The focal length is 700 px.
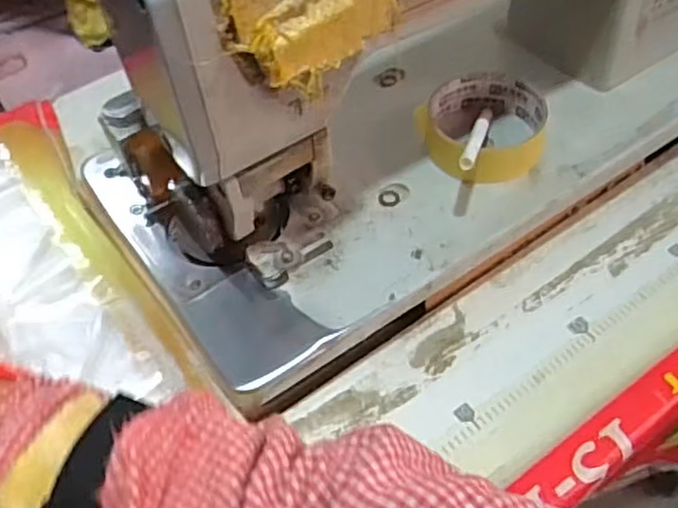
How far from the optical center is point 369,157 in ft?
1.639

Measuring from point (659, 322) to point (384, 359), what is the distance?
0.594 ft

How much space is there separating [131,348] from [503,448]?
229mm

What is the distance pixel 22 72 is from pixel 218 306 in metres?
1.759

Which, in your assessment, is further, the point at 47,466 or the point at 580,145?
the point at 580,145

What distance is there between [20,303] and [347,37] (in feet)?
0.882

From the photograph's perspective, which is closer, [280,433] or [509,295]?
[280,433]

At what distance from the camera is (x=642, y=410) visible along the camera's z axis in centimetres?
41.5

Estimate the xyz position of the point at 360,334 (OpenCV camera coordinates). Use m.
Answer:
(0.013, 0.048, 0.417)

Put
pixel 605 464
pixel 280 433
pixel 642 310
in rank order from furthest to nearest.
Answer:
pixel 642 310
pixel 605 464
pixel 280 433

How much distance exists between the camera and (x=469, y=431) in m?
0.417

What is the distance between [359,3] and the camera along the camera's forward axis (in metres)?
0.331

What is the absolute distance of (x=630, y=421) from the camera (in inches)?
16.21

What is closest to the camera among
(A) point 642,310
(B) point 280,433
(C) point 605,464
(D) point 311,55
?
(B) point 280,433

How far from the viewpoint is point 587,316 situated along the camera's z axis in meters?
0.467

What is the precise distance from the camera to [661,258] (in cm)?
49.2

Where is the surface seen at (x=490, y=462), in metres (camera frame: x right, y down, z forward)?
(0.087, 0.120, 0.402)

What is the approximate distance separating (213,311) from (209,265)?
0.111 feet

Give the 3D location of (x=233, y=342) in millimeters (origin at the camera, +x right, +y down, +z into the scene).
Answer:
(-64, 54, 429)

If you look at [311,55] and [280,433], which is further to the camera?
[311,55]

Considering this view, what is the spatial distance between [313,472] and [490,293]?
0.881 feet

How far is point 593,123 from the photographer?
505mm

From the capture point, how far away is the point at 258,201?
0.457m
